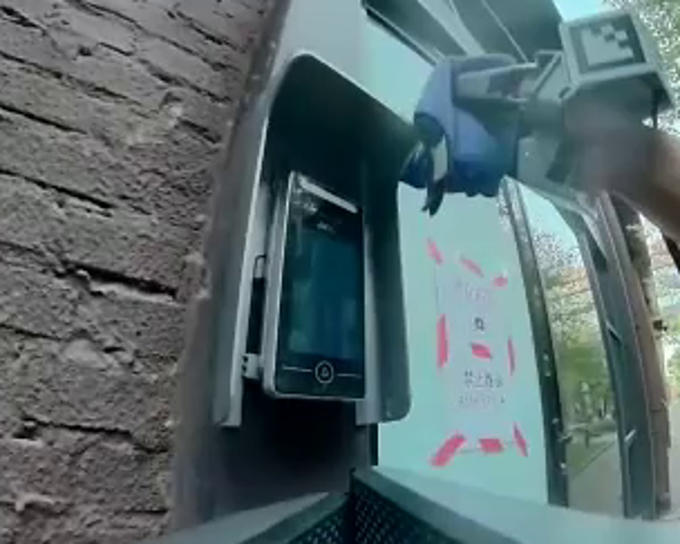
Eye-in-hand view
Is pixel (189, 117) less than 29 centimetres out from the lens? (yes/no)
No.
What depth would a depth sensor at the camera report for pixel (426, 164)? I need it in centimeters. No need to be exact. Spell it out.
Thirty-two centimetres.
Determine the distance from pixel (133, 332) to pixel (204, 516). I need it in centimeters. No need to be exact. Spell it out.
Seventeen centimetres.
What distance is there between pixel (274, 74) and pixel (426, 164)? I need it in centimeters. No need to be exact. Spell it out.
Eighteen centimetres.
